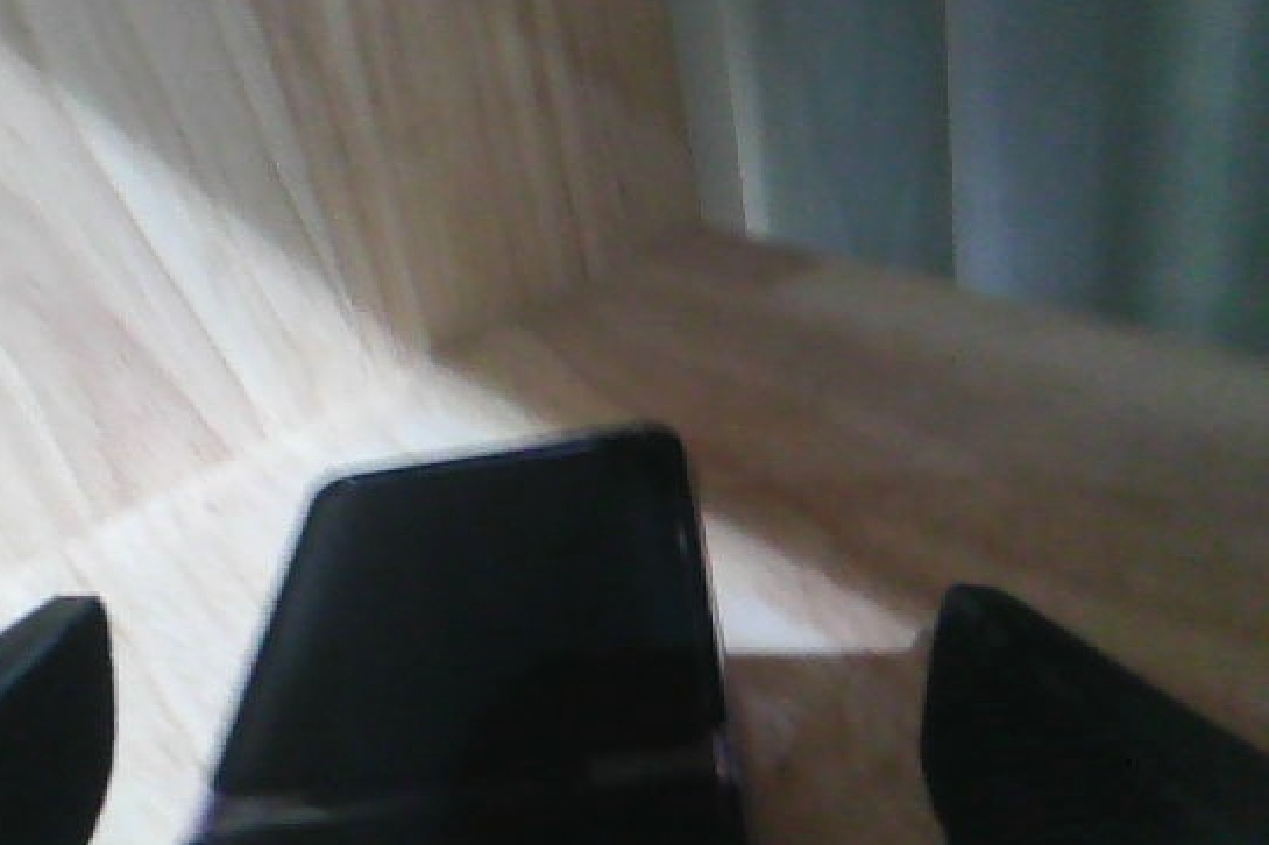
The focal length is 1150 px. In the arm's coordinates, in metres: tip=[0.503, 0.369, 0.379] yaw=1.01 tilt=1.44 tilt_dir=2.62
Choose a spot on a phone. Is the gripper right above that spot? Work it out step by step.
Phone: pixel (480, 680)
Going straight down, the gripper lands at: (555, 761)
Offset right in the image ≈ -0.009 m
Offset up in the image ≈ 0.014 m
Image right, in the arm's axes = (cos(yaw), sin(yaw)) = (cos(1.01), sin(1.01)) = (0.532, 0.847)
Image up, in the arm's axes = (-sin(yaw), cos(yaw)) = (-0.847, 0.532)
Move = offset right · image right + offset up · image up = -0.009 · (0.532, 0.847) + 0.014 · (-0.847, 0.532) = (-0.017, 0.000) m
New position = tip + move = (0.503, 0.369) + (-0.017, 0.000) = (0.486, 0.369) m
Length of the move = √((-0.017)² + 0.000²) = 0.017 m
Lined up (within 0.02 m)? 0.017 < 0.02, so yes
